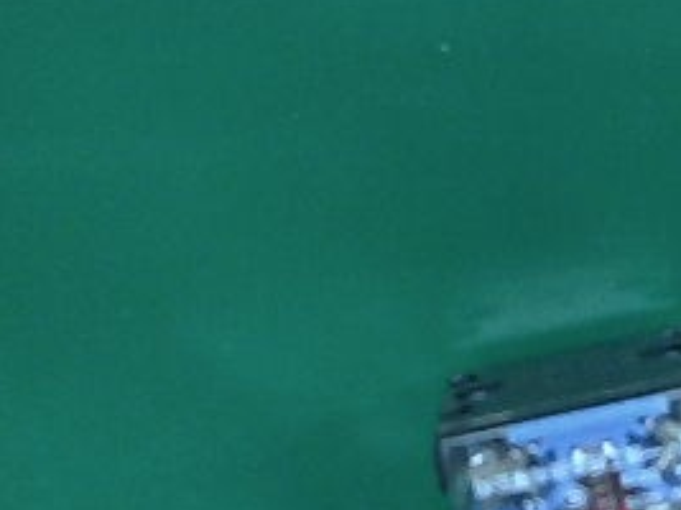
straight-line distance the point at (541, 490) to the point at (121, 416) (mm)	57
estimated depth of the point at (121, 159) (mm)	155
the point at (121, 416) depth (mm)	162
